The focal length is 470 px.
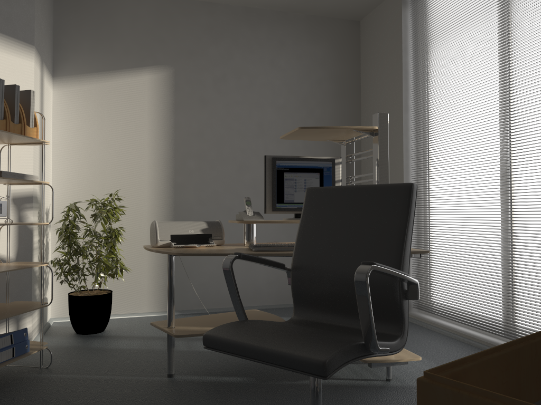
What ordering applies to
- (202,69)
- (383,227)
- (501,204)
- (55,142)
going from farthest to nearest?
(202,69)
(55,142)
(501,204)
(383,227)

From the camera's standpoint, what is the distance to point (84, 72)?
4.20 m

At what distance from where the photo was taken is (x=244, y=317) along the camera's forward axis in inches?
67.8

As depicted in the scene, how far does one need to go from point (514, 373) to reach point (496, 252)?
323cm

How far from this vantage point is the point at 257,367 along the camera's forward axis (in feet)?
9.29

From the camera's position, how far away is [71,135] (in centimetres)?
415

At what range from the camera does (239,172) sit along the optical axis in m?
4.58

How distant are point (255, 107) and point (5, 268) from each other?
2.76m

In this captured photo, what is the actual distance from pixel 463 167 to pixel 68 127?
3364 millimetres

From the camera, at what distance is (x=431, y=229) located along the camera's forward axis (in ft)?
13.4

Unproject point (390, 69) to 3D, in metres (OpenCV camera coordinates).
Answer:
(1.13, -1.26, 4.41)

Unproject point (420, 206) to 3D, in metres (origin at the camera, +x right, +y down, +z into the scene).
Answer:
(1.34, 0.04, 4.18)

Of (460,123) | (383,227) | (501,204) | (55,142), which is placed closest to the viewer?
(383,227)

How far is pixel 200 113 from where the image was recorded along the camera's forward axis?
4.48m

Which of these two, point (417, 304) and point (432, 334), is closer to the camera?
point (432, 334)

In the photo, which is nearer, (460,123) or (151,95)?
(460,123)

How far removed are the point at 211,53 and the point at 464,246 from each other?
9.44 feet

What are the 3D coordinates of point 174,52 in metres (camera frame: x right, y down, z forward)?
(-0.91, -1.42, 4.43)

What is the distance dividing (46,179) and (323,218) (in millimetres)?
2816

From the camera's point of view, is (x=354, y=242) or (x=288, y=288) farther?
(x=288, y=288)

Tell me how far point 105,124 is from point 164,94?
60 centimetres

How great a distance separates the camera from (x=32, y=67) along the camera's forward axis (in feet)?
10.9

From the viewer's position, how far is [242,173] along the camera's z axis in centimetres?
459
